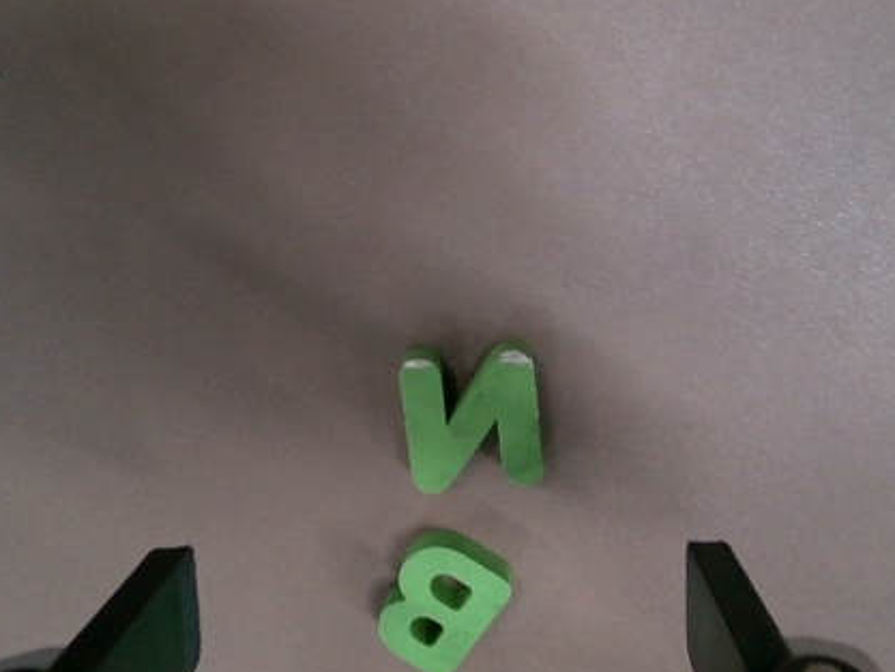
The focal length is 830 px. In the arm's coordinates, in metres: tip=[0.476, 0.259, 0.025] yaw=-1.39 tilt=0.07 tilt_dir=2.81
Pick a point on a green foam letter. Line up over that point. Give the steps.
Green foam letter: at (451, 595)
Where the gripper would land: (453, 486)
Offset right in the image ~ -0.001 m
Offset up in the image ~ -0.025 m
Image right, in the arm's axes = (cos(yaw), sin(yaw)) = (cos(-1.39), sin(-1.39)) = (0.180, -0.984)
Image up, in the arm's axes = (-sin(yaw), cos(yaw)) = (0.984, 0.180)
Move = offset right * image right + offset up * image up = -0.001 * (0.180, -0.984) + (-0.025) * (0.984, 0.180) = (-0.025, -0.004) m
Goal = tip + move = (0.476, 0.259) + (-0.025, -0.004) = (0.451, 0.255) m
Length of the move = sqrt((-0.025)**2 + (-0.004)**2) = 0.025 m
Lined up before the move (within 0.02 m)? 0.025 >= 0.02, so no
